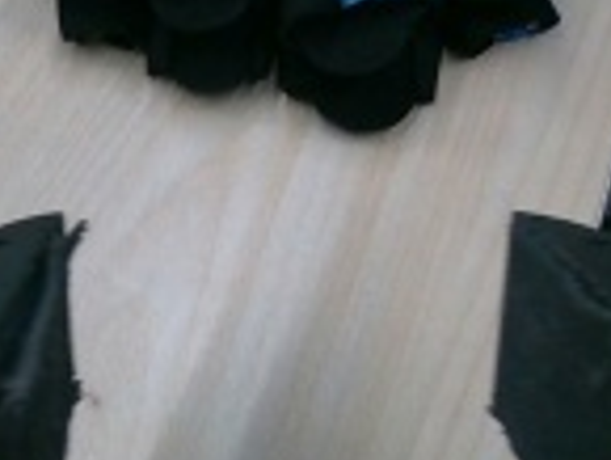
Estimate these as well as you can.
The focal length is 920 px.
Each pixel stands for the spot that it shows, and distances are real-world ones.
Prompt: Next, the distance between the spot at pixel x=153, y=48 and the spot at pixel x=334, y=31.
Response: 0.032 metres

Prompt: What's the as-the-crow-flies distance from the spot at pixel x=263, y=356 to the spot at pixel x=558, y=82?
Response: 0.076 metres

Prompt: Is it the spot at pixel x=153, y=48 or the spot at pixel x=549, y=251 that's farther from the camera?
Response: the spot at pixel x=153, y=48

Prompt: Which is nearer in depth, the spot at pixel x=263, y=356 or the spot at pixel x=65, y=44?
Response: the spot at pixel x=263, y=356

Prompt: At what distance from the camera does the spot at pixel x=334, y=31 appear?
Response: 0.156 metres

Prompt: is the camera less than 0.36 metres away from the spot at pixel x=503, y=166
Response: yes

